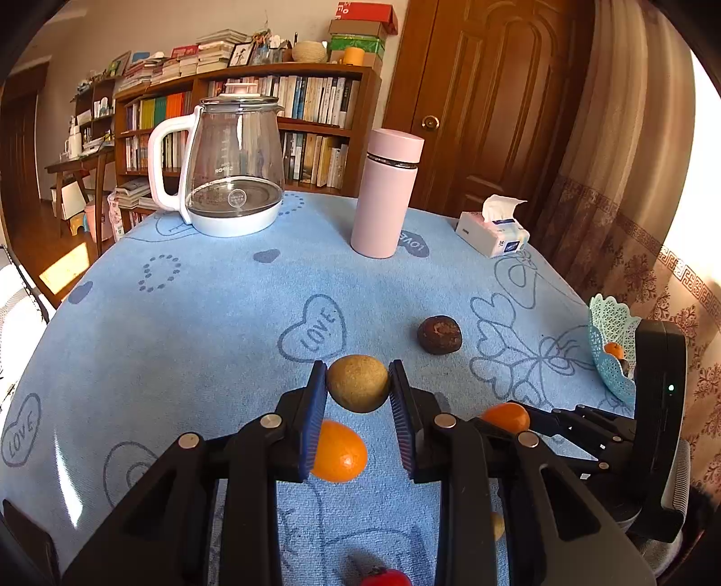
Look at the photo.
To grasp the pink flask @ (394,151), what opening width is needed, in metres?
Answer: Around 0.062 m.
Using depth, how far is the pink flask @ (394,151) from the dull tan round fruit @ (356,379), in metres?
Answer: Around 0.256 m.
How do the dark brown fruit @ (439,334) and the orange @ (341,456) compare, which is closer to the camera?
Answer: The orange.
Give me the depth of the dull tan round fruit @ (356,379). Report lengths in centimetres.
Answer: Around 10.8 cm.
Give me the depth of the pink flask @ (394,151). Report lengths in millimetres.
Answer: Around 272 mm.
